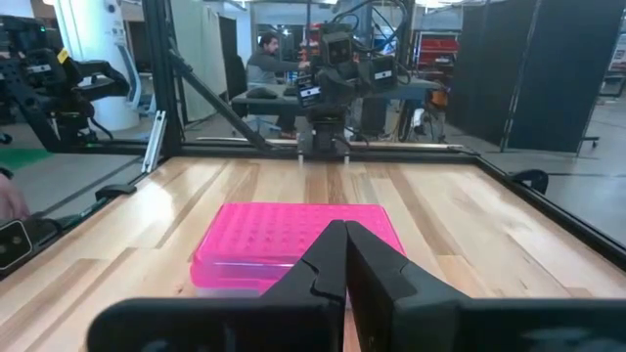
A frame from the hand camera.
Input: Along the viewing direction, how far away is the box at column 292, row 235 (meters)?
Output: 0.33 m.
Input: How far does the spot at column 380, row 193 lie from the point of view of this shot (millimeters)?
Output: 589 mm.
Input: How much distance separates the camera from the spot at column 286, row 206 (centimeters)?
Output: 39 cm.
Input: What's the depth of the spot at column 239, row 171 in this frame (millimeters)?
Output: 675 mm.
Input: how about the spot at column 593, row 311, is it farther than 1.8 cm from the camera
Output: Yes.
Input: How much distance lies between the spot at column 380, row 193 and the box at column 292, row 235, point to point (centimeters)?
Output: 30 cm.
